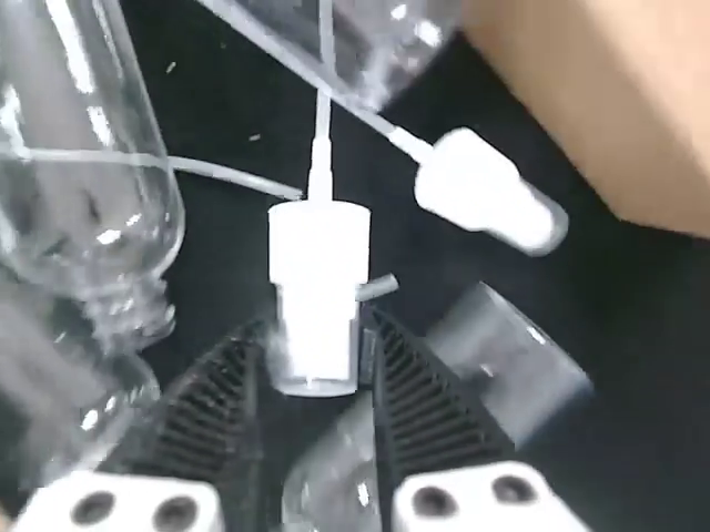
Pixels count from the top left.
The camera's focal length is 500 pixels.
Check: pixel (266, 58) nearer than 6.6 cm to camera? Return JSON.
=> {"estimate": false}
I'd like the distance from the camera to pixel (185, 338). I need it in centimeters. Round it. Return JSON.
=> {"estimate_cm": 16}
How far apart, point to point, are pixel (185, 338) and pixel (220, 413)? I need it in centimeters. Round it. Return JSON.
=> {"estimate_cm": 7}
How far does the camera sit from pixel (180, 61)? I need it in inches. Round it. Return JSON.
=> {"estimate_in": 6}
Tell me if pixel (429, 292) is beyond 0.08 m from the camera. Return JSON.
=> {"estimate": true}
